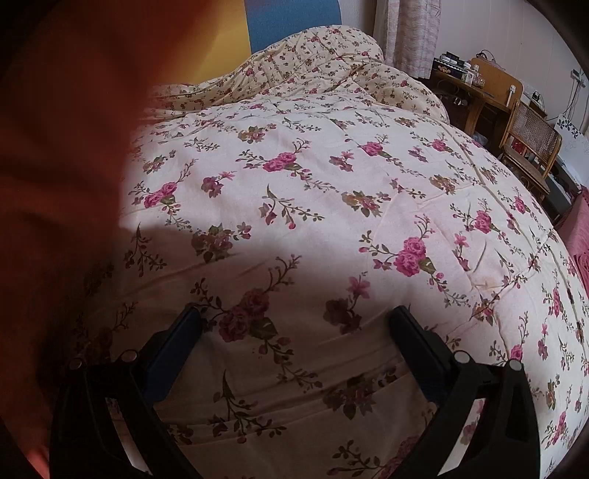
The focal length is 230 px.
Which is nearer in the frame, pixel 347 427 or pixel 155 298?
pixel 347 427

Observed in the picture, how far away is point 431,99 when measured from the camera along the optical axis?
0.440m

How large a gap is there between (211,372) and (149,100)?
790 millimetres

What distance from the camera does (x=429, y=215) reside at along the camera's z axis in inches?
5.70

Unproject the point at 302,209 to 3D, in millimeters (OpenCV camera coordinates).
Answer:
(6, -24, 145)

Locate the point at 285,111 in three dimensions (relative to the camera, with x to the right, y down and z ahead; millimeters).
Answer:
(-16, -256, 372)

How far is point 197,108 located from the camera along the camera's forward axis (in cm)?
58.5

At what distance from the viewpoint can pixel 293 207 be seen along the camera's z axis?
0.146 m

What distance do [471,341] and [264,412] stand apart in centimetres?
11.9

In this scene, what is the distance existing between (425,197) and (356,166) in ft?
0.203

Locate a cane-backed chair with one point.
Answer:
(533, 140)

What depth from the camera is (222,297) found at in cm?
11.4

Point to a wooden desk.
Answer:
(489,92)

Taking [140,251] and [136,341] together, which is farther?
[140,251]

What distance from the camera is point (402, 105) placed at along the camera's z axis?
0.498 metres

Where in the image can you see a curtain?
(409, 33)

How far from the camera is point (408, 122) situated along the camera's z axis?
0.234m

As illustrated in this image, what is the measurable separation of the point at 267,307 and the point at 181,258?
62mm

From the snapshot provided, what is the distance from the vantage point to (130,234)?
0.448ft

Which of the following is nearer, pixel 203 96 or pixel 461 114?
pixel 203 96
